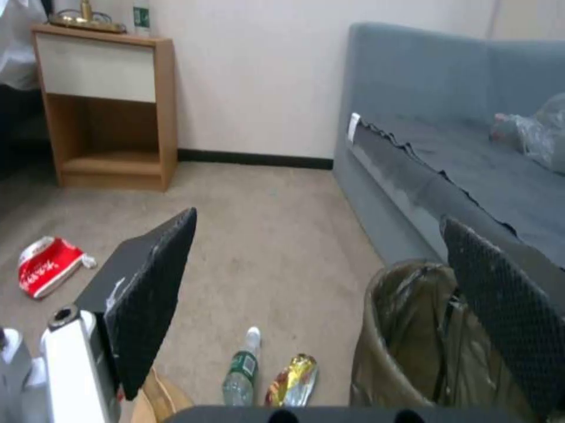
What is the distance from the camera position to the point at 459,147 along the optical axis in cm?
92.9

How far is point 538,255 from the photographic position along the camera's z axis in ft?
1.417

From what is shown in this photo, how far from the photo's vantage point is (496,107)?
4.073 feet

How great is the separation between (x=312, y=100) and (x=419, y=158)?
79.4 centimetres

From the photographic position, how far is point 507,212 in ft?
1.777

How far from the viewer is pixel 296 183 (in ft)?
4.631

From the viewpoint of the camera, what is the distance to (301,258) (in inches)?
36.94

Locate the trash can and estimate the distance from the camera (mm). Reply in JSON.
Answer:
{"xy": [424, 346], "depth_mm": 492}

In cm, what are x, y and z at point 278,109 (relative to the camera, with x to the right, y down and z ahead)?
(-1.6, -39.9, 145.1)

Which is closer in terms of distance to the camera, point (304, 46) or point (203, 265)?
point (203, 265)

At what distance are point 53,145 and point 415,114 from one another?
1.512m

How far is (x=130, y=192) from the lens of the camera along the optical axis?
112.2 cm

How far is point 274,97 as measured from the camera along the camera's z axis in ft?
4.674

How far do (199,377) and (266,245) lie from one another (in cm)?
44.4

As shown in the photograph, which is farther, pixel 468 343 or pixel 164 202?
pixel 164 202

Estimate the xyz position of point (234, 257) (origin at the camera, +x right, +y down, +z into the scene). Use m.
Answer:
(-0.147, 0.097, 0.898)

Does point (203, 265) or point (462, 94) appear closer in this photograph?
point (203, 265)

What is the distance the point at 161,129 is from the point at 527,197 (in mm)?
1135
